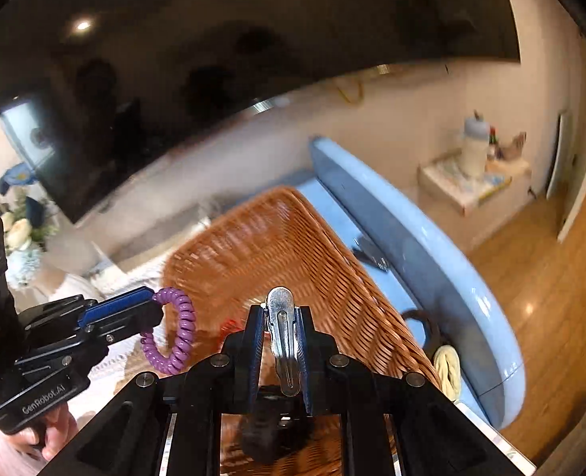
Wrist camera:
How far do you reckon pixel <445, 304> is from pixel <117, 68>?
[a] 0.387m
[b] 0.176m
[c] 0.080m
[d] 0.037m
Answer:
a
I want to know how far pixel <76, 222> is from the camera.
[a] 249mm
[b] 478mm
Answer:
a
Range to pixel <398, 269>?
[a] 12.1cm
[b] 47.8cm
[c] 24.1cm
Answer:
c
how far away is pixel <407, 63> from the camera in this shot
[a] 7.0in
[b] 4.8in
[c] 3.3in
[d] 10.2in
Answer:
d
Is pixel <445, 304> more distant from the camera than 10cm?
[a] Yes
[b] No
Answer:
a
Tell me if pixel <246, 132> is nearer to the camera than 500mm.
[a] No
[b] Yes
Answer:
b
